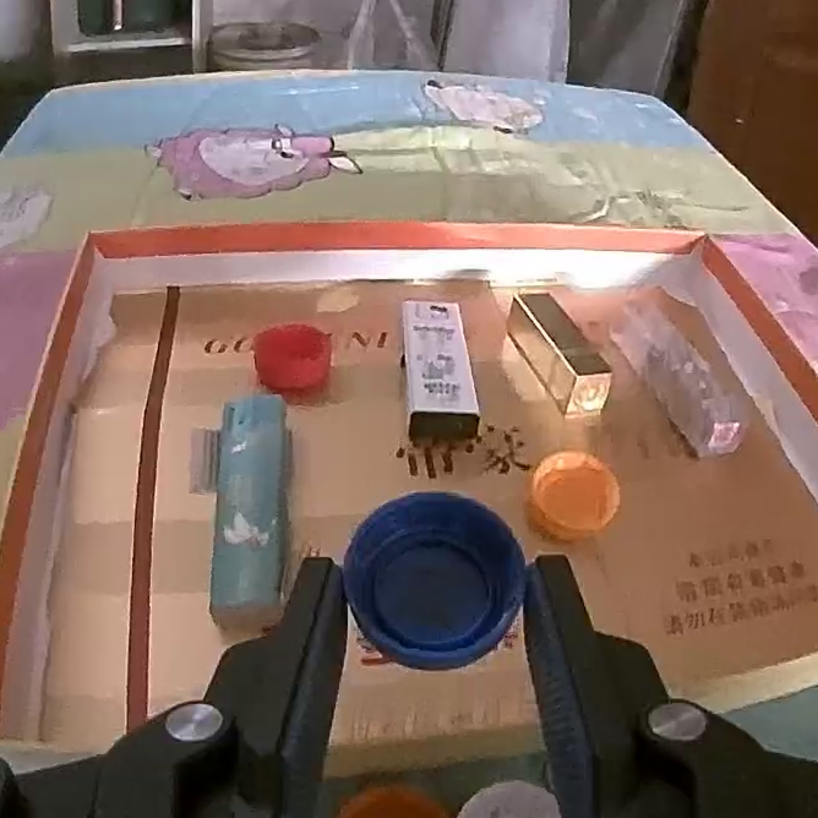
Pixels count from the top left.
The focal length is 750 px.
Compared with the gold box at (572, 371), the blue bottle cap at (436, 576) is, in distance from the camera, closer.
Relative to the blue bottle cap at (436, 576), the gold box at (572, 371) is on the right in the image.
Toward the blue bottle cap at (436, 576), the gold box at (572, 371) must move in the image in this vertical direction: down.
